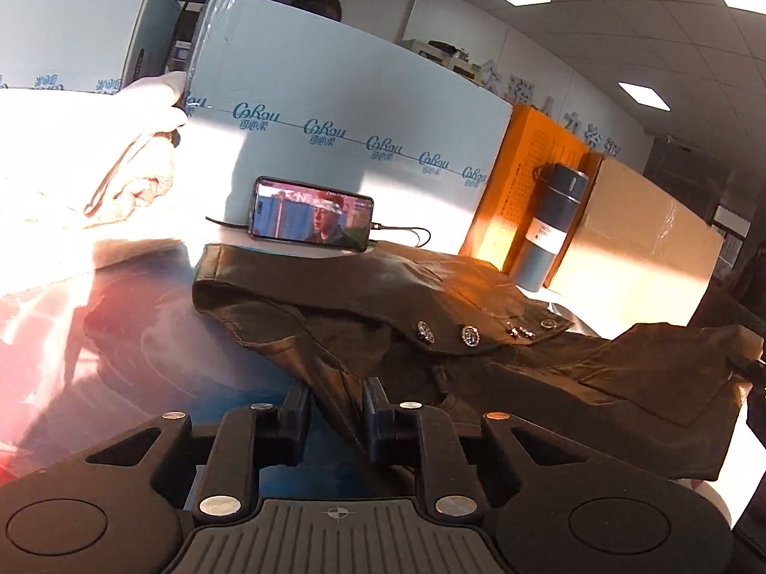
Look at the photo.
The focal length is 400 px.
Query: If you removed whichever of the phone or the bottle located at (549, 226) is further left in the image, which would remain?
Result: The bottle
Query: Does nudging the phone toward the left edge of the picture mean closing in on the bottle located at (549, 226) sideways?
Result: No
